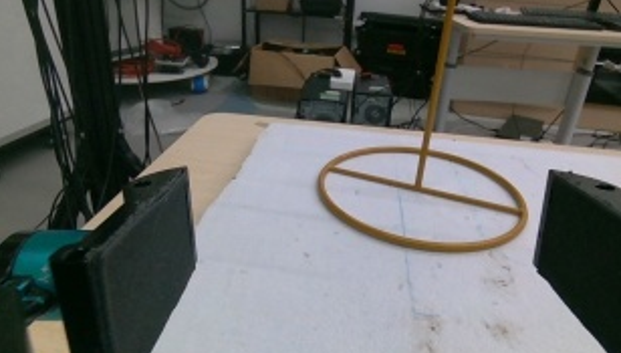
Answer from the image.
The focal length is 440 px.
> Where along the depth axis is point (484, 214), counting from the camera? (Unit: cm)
31.9 cm.
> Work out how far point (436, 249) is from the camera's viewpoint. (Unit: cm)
Maybe 27.7 cm.
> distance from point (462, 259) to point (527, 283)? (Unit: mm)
It comes to 39 mm.
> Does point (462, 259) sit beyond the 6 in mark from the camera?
yep
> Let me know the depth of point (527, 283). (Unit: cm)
Looks like 25.3 cm.
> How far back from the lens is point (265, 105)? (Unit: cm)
Somewhere near 256.6 cm.
